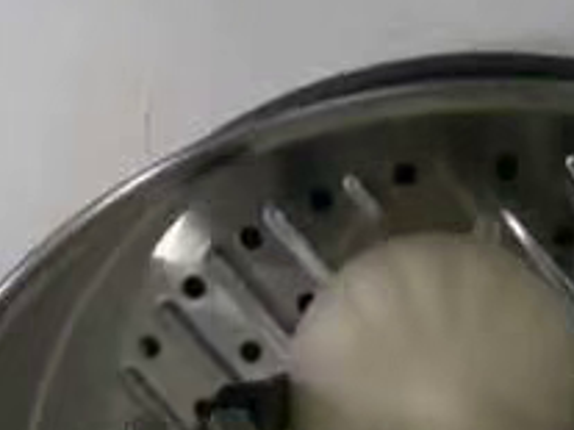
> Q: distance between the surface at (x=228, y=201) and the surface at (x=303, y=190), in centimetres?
~2.2 centimetres
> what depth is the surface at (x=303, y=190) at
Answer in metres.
~0.257 metres
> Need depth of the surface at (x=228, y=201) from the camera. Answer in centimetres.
~26.1 centimetres
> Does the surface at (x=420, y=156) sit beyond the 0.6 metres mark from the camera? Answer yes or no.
No
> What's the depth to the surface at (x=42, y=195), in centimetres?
~42.7 centimetres
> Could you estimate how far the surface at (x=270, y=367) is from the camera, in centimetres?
~27.2 centimetres
